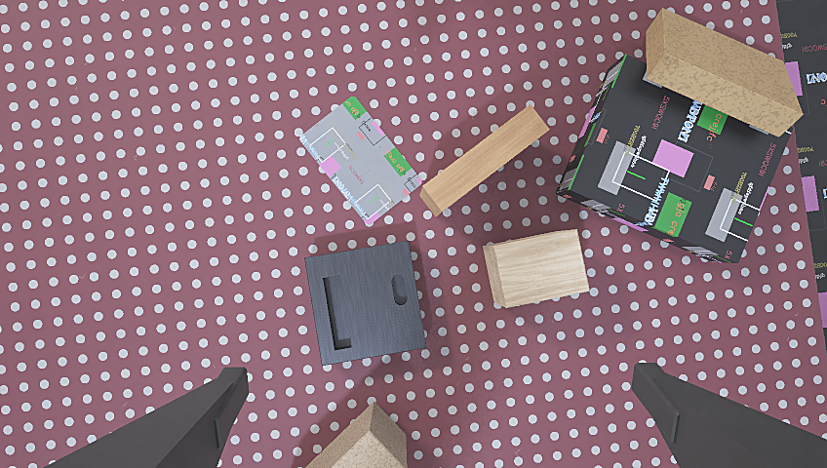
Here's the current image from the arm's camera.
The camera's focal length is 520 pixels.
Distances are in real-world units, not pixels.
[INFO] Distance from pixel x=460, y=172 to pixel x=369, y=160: 88 mm
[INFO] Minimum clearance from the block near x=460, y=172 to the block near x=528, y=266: 39 mm
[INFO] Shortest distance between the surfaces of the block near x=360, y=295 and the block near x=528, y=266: 55 mm
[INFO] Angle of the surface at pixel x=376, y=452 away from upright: 90 degrees
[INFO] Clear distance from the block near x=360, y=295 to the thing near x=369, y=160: 17 mm
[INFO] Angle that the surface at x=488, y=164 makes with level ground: 0 degrees
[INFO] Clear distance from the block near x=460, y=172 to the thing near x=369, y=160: 5 mm
